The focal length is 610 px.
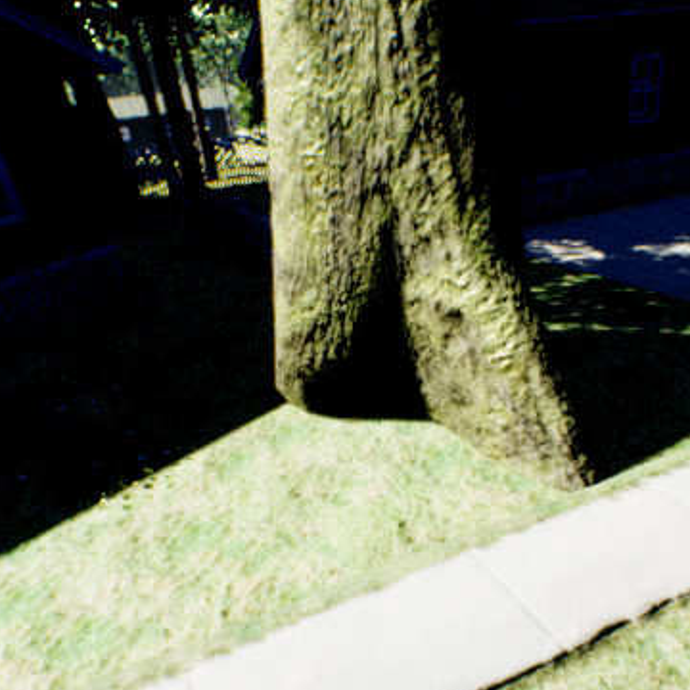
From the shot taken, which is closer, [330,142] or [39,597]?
[39,597]

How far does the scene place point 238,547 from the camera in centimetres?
529

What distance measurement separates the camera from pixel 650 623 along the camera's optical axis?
3.63 m

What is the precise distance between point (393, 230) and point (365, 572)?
3.46 metres

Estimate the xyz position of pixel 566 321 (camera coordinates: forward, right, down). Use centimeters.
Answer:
(944, 346, -32)

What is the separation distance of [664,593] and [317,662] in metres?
2.44

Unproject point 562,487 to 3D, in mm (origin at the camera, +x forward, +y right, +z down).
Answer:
(5330, 1999, 1321)

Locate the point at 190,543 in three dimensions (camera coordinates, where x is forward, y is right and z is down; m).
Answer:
(5.45, -1.38, 1.82)

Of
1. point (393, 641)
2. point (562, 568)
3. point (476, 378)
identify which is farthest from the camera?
point (476, 378)

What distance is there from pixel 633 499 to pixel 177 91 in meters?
16.3

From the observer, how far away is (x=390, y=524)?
5.26m

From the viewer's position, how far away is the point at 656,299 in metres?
9.78

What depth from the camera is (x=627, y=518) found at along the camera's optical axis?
4.67 m

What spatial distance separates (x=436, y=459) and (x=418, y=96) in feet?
11.3

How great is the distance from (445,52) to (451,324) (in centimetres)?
241

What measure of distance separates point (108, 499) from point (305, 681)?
3.53 metres

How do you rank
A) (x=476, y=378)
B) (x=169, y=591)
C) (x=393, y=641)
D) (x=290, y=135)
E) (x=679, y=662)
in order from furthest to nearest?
(x=290, y=135) → (x=476, y=378) → (x=169, y=591) → (x=393, y=641) → (x=679, y=662)

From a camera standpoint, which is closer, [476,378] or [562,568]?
[562,568]

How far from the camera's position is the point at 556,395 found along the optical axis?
18.2 feet

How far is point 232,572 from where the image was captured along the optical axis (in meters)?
4.97

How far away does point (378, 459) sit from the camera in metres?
6.35

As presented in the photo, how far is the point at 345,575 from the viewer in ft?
15.4
